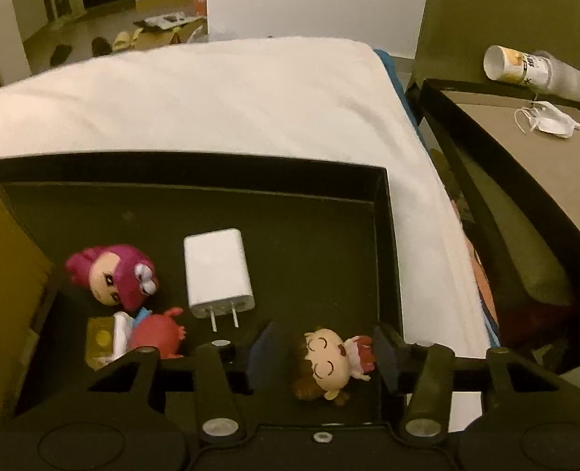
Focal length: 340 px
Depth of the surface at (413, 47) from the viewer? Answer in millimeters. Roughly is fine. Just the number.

1319

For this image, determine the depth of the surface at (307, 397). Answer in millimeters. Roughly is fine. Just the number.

153

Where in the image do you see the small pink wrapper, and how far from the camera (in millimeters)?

Not in view.

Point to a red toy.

(156, 333)

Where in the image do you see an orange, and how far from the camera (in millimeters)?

Can't see any orange.

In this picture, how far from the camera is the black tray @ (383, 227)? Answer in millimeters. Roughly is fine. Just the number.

221

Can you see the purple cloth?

Nope.

